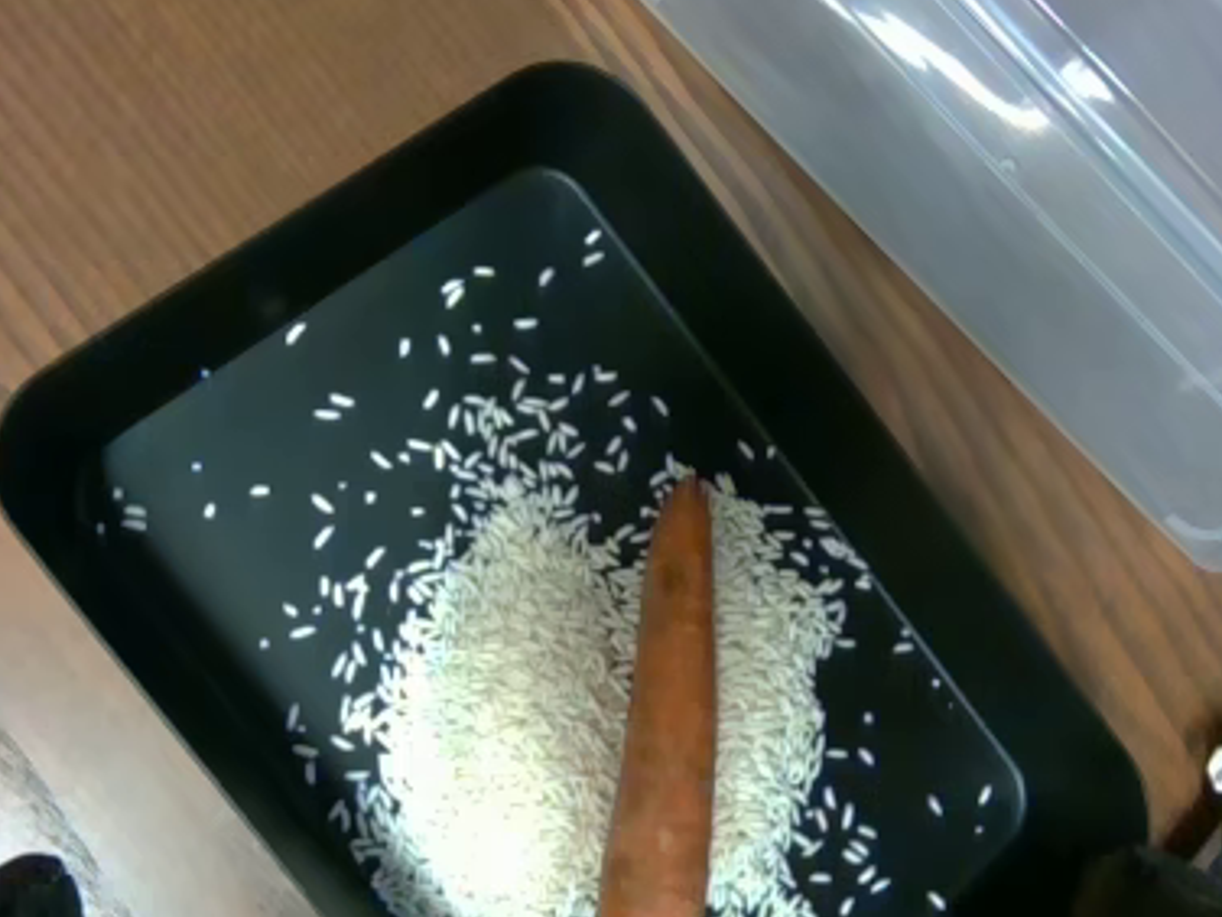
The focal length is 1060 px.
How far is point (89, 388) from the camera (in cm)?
25.3
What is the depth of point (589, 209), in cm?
30.7
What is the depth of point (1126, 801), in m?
0.29
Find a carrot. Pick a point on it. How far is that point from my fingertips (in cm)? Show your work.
Where the fingertips would meet: at (566, 909), depth ~ 9.5 cm
Carrot: at (658, 847), depth ~ 26.3 cm
Forward = object depth - fingertip depth = 26.3 - 9.5 = 16.8 cm
Right of the fingertips ~ 2.1 cm
Down from the fingertips ~ 4.4 cm
Total distance = sqrt(forward**2 + right**2 + down**2) = sqrt(16.8**2 + 2.1**2 + 4.4**2) = 17.5 cm
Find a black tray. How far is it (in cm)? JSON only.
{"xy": [550, 164], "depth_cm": 30.4}
